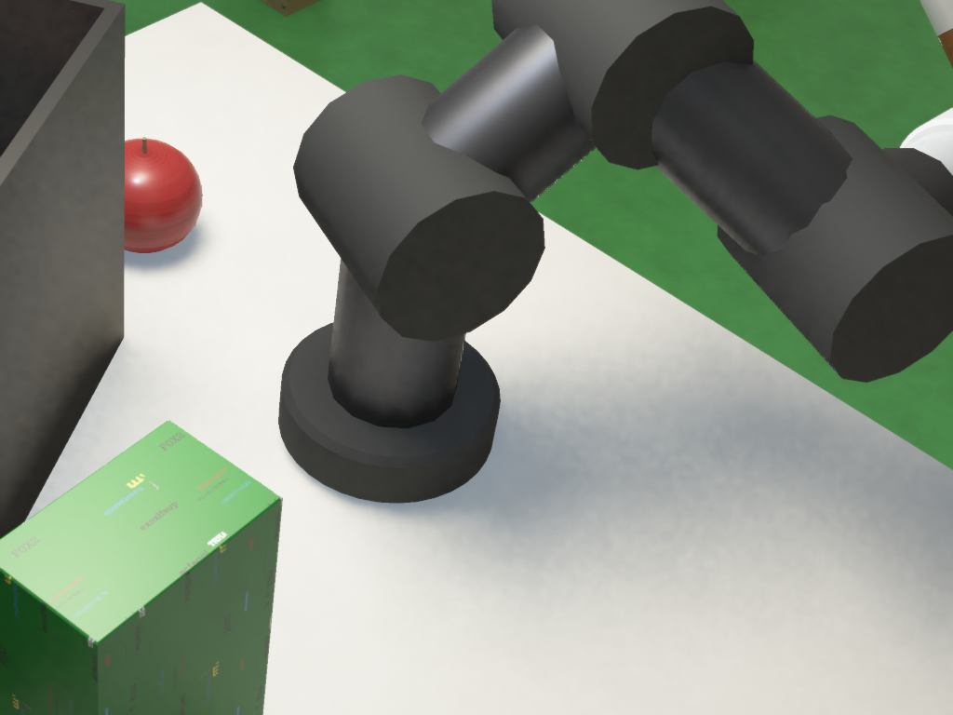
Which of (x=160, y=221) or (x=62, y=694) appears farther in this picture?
(x=160, y=221)

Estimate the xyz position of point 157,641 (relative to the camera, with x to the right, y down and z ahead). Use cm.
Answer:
(-12.2, 10.9, 68.5)

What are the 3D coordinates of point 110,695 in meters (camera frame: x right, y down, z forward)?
(-0.138, 0.128, 0.676)

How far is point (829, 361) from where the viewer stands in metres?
0.856

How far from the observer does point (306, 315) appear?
1.052 meters

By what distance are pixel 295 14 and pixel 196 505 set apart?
2.168m

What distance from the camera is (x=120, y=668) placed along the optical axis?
67.1 cm

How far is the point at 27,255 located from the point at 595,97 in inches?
10.59

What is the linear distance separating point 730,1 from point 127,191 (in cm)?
211.8

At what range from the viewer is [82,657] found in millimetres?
660

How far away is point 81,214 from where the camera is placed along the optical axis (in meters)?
0.880

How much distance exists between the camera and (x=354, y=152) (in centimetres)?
86.1

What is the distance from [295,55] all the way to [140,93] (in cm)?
153.4

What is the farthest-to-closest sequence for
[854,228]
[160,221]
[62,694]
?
[160,221] → [854,228] → [62,694]

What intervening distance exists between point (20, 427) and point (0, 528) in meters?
0.051

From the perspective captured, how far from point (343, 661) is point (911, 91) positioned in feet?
7.230

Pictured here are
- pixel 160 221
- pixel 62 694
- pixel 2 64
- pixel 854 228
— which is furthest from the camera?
pixel 160 221

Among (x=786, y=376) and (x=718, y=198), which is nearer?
(x=718, y=198)

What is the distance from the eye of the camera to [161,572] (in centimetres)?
67.5

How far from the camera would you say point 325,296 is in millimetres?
1066

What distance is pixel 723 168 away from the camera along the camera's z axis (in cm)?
85.2

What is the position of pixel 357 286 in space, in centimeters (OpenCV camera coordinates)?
(-5.9, -3.6, 89.2)
